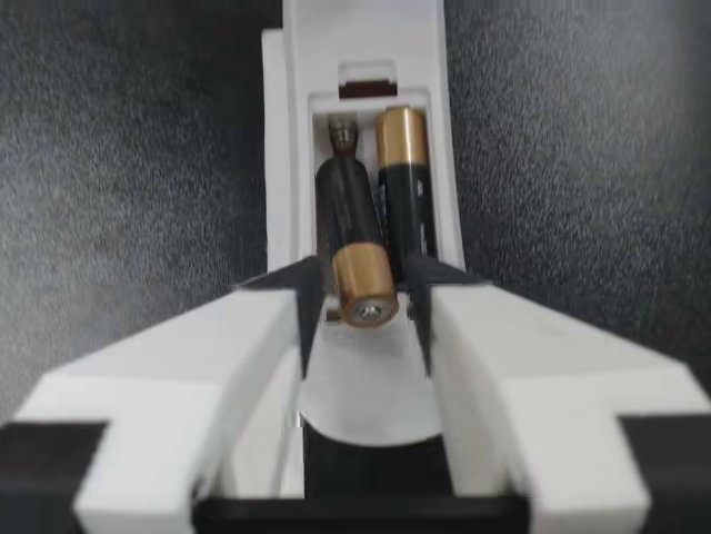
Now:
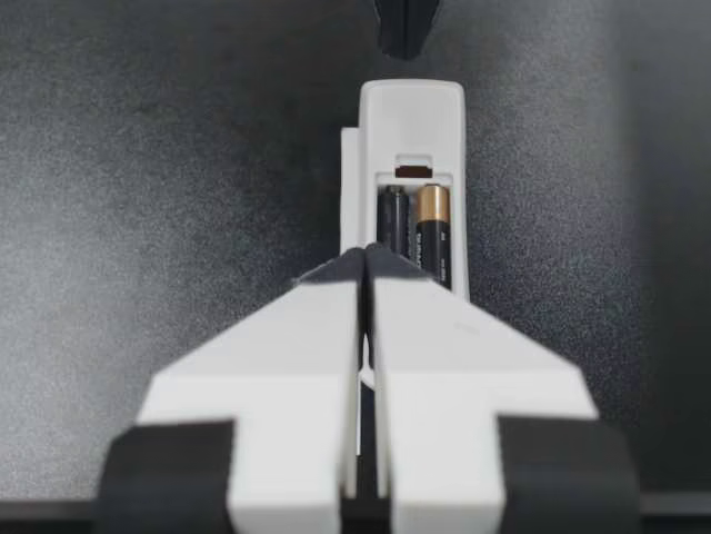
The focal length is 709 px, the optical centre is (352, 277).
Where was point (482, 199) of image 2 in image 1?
[475, 127]
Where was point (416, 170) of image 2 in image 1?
[371, 88]
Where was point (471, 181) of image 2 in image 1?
[458, 101]
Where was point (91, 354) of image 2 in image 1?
out of view
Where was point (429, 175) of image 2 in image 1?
[392, 92]
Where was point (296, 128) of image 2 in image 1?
[195, 36]
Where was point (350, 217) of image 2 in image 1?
[280, 165]
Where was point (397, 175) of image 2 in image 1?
[342, 96]
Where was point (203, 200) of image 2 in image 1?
[61, 153]
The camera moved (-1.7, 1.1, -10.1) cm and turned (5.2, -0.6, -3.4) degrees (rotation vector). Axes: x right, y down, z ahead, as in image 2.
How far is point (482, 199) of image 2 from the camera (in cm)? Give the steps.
Same point in image 1: (475, 127)
Lens distortion: small
Without the rotation = (475, 127) rotated by (-5.2, 0.6, 3.4) degrees = (488, 201)
Shift in x = 488 - 482 = 6 px, too small to triangulate
Estimated depth ~ 31.6 cm
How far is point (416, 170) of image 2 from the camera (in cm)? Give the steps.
Same point in image 1: (371, 88)
Lens distortion: small
Without the rotation = (371, 88) rotated by (-5.2, 0.6, 3.4) degrees = (387, 157)
Shift in x = 387 - 416 = -29 px
Pixels from centre = 387 - 352 = 35 px
Depth = (focal length * move right - pixels from centre * move ahead) / shift = (709 * (-1.7) - 35 * (-10.1)) / (-29) = (-1205.3 - (-353.5)) / (-29) = -851.8 / (-29) = 29.4 cm
